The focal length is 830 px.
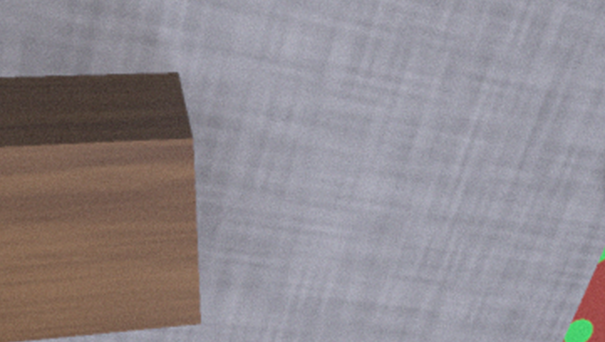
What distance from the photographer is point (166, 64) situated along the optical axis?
0.775ft

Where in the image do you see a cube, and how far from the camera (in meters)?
[81, 205], 0.193 meters

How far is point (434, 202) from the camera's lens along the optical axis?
271 mm

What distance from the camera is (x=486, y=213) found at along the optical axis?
27.7 centimetres

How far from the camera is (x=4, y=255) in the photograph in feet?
0.638
